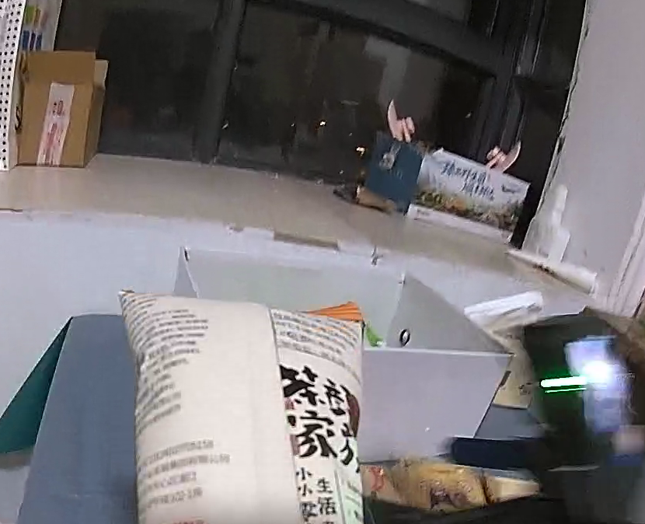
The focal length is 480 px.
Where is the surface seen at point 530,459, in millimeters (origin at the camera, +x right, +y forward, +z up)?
(127, 248, -109)

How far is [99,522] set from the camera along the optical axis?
0.263 metres

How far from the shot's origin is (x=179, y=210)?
0.595m

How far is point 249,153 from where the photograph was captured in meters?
1.118

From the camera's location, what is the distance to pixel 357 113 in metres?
1.157

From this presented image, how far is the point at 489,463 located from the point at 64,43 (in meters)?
1.104

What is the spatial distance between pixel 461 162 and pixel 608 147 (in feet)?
1.110

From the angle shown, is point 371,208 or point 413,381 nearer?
point 413,381

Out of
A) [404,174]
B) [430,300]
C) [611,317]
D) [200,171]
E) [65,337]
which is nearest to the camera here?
[65,337]

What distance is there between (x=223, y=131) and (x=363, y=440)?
34.24 inches

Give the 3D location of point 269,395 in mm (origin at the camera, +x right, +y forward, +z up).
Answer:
(-11, 95, -27)

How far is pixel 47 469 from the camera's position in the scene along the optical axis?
0.967ft

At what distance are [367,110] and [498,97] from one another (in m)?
0.382

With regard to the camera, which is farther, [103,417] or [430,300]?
[430,300]

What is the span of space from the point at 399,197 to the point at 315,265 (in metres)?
0.524

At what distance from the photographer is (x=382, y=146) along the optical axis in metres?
1.110

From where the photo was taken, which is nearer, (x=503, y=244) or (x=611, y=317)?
(x=611, y=317)

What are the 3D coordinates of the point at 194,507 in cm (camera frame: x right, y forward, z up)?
(-2.1, 7.1, -4.1)

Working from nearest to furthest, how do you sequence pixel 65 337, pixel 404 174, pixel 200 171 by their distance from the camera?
pixel 65 337 → pixel 200 171 → pixel 404 174

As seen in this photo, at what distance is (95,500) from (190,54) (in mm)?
966

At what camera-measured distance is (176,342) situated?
10.6cm

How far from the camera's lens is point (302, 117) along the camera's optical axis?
1.122 m

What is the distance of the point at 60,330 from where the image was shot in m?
0.534
